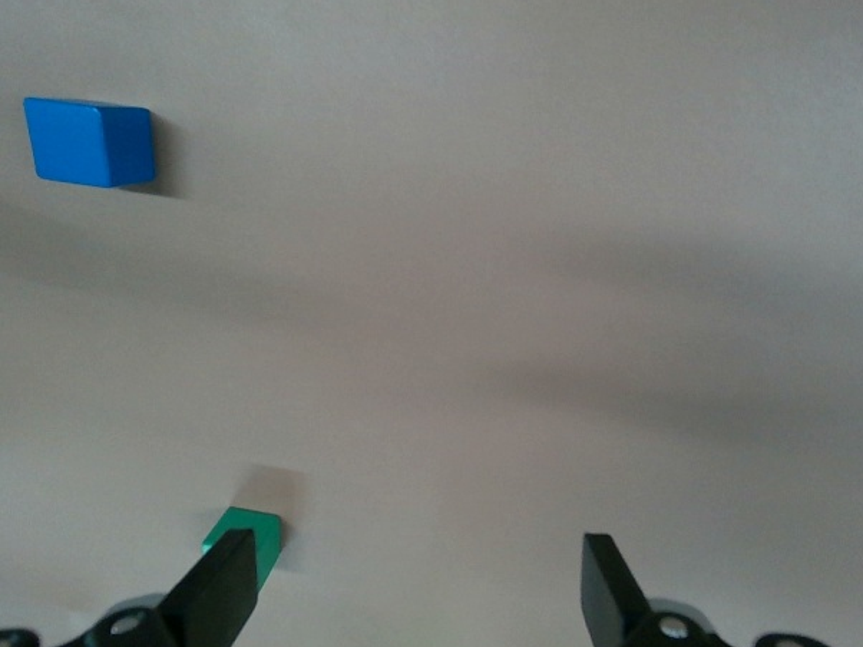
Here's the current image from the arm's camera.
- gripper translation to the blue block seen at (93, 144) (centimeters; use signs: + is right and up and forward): -21.9, +16.3, +20.4
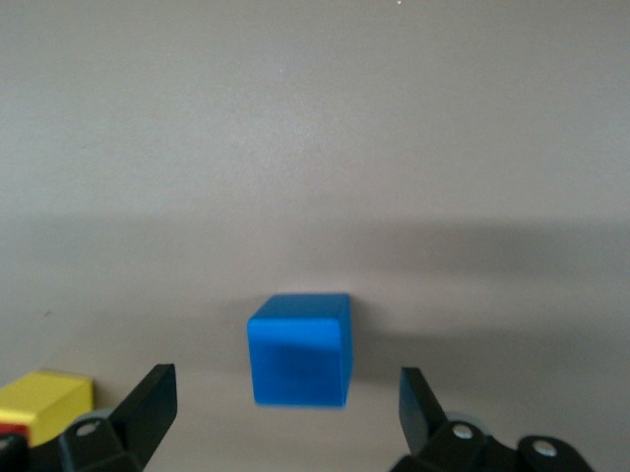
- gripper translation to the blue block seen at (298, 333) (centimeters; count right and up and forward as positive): +0.2, +0.7, +3.2
